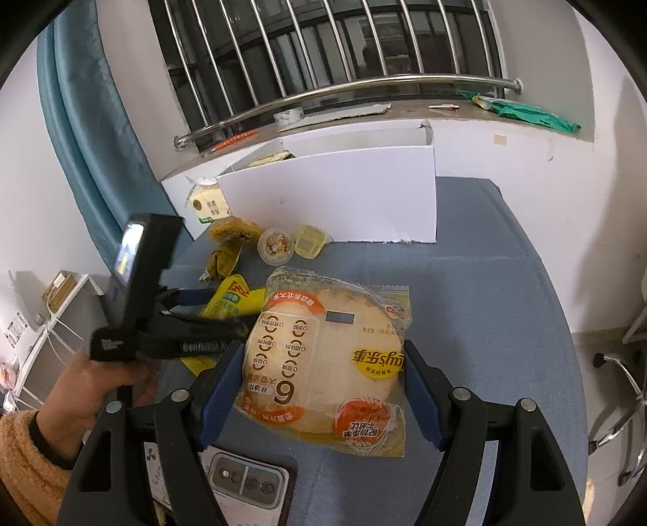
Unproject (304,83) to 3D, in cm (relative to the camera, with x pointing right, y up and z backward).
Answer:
(-5.5, 73.2, -71.9)

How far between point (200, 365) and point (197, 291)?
0.286 ft

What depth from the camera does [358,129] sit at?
380 mm

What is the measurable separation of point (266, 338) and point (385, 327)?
54 mm

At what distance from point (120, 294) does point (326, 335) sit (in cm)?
13.9

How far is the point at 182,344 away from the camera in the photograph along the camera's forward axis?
0.497 ft

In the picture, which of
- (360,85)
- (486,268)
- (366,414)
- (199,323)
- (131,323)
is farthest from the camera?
(360,85)

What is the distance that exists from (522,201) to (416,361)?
531mm

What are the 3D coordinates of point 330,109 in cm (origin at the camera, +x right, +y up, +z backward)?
(4.8, 67.4, -81.9)

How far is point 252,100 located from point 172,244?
967mm

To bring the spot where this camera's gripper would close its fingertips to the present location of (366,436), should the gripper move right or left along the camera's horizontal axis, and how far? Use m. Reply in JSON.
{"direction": "right", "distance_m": 0.018}

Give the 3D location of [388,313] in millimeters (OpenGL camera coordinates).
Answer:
(32, -16, -112)

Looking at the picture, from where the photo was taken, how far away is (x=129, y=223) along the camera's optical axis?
137 millimetres

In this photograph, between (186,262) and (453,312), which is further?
(186,262)

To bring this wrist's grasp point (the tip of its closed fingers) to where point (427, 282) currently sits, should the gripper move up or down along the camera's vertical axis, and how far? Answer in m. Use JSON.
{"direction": "up", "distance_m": 0.033}

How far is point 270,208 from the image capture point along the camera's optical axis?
1.045 ft

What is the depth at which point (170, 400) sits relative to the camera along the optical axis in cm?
6.4

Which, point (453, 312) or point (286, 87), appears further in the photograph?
point (286, 87)

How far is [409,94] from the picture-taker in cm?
70.2

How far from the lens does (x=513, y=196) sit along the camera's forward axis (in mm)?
382

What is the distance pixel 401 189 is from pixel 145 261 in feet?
0.79

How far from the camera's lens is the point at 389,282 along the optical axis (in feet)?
0.81

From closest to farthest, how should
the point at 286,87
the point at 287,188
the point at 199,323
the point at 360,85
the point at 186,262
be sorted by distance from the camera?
the point at 199,323
the point at 287,188
the point at 186,262
the point at 360,85
the point at 286,87

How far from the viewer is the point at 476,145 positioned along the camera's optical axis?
13.67 inches

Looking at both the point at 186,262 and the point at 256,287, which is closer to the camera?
the point at 256,287

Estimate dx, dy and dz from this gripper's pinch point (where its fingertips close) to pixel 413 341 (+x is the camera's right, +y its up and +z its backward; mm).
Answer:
(77, -15, -64)

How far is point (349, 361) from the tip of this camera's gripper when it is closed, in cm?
3.2
